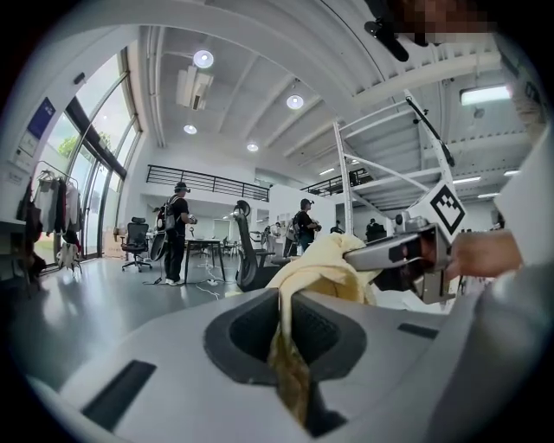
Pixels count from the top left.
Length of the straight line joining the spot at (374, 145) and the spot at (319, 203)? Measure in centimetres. about 387.8 cm
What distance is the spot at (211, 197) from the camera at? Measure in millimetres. about 5877 mm
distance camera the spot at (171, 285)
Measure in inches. about 62.7 in
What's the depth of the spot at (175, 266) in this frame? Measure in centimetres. about 170.3 cm
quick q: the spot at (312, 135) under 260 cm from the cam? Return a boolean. false
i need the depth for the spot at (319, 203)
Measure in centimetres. about 465.8 cm
